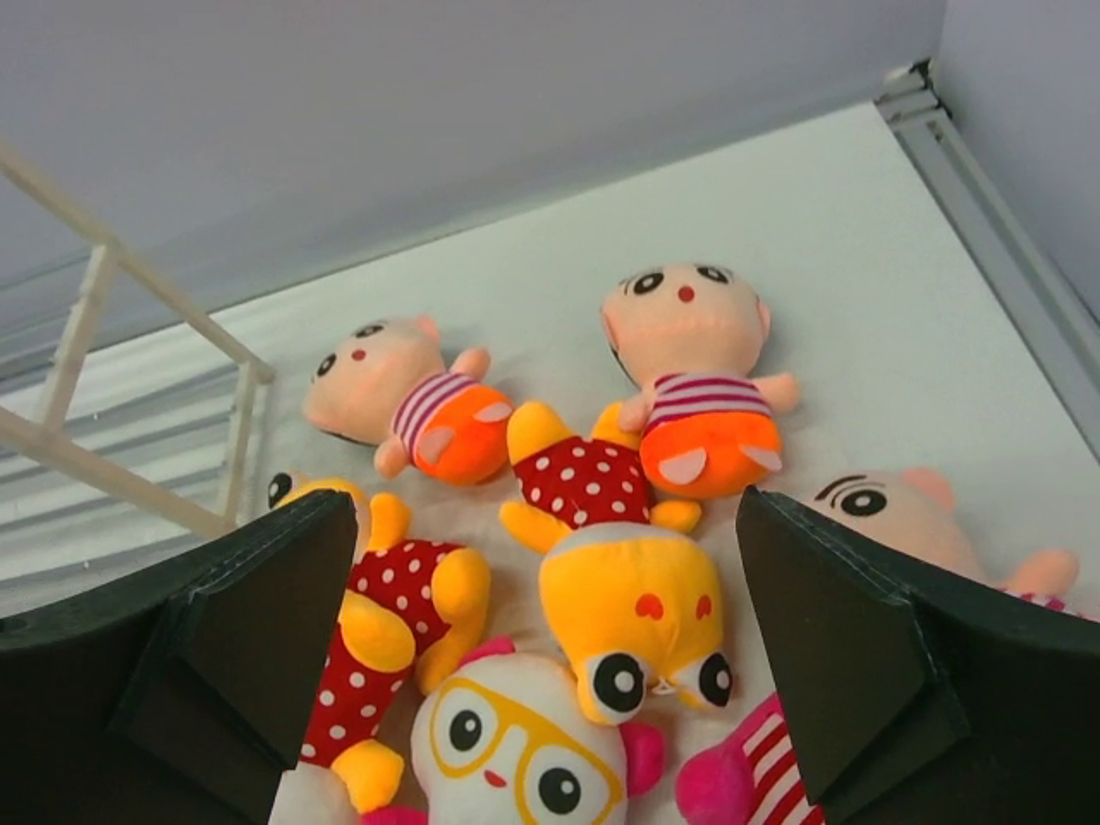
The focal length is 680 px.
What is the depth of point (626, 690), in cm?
34.0
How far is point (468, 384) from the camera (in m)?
0.503
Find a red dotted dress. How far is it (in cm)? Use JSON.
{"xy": [396, 576], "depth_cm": 43.4}
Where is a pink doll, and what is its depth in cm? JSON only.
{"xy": [743, 781], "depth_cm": 31.6}
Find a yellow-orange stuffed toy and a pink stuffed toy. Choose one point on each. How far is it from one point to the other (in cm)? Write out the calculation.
Yellow-orange stuffed toy: pixel (628, 588), depth ≈ 35.4 cm
Pink stuffed toy: pixel (506, 746), depth ≈ 33.6 cm
Difference across the image ≈ 9.8 cm
Depth difference = 35.4 - 33.6 = 1.8 cm
Distance = √(difference across the image² + depth difference²) = √(9.8² + 1.8²) = 10.0 cm
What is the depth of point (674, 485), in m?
0.418
